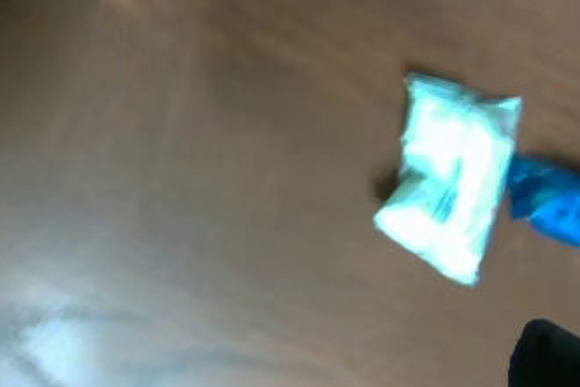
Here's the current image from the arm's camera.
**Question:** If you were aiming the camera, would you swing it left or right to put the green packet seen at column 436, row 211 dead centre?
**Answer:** right

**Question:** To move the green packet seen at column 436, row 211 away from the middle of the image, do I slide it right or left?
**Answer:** right

